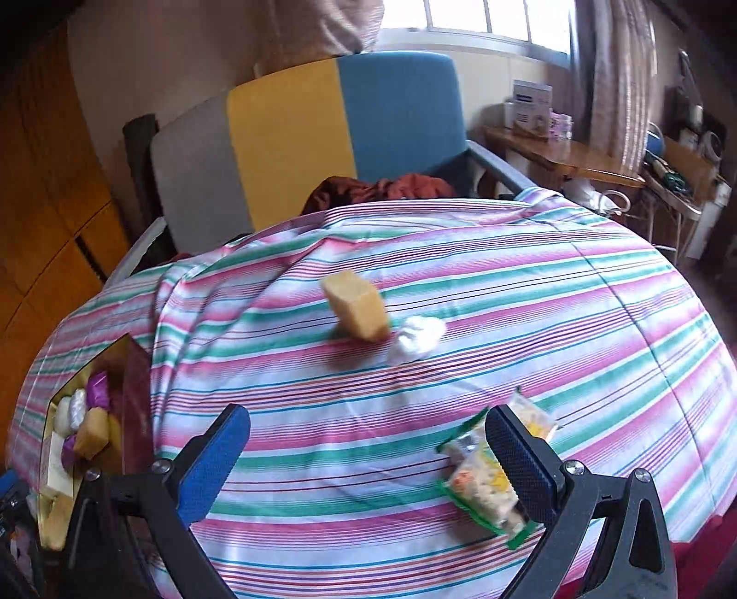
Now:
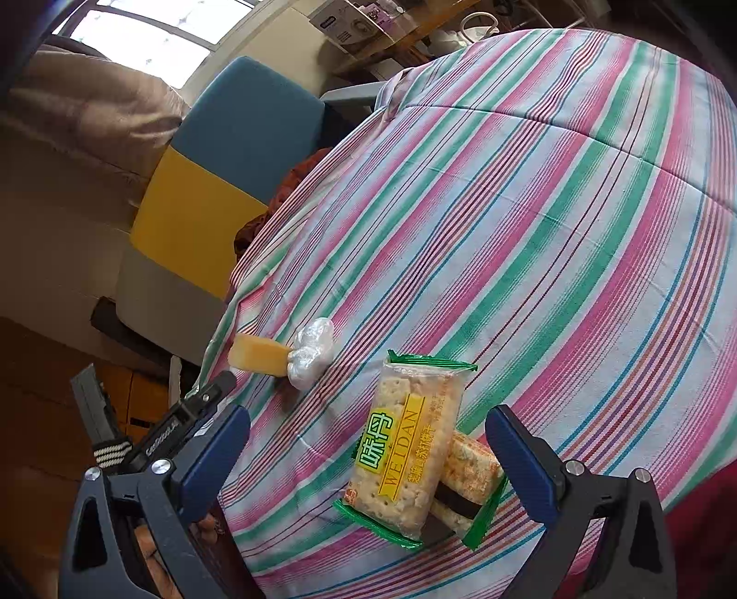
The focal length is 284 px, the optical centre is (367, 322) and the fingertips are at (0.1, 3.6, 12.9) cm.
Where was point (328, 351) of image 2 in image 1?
[430, 349]
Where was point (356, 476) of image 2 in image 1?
[473, 463]
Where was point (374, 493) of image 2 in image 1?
[485, 482]
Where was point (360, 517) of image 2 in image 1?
[458, 500]
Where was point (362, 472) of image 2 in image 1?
[481, 462]
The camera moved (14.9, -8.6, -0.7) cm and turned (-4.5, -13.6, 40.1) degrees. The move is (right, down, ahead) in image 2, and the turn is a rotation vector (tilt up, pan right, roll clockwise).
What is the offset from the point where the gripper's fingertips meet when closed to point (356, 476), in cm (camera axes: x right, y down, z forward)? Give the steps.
Same point in image 1: (473, 463)
Lens distortion: too large to triangulate
Depth ≈ 14.6 cm
Right of the camera ≈ -0.6 cm
Down from the camera ≈ 8.8 cm
Offset = (right, down, depth) - fingertips = (-0.6, 8.8, 14.6) - (0.1, 3.6, 12.9) = (-0.7, 5.2, 1.7) cm
Would the fingertips close on that exact spot? no
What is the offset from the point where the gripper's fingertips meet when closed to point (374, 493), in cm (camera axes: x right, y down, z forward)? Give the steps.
Same point in image 1: (485, 482)
Lens distortion: too large to triangulate
Depth ≈ 13.5 cm
Right of the camera ≈ 0.4 cm
Down from the camera ≈ 9.4 cm
Offset = (right, down, depth) - fingertips = (0.4, 9.4, 13.5) - (0.1, 3.6, 12.9) = (0.3, 5.8, 0.6) cm
Would the fingertips close on that exact spot? no
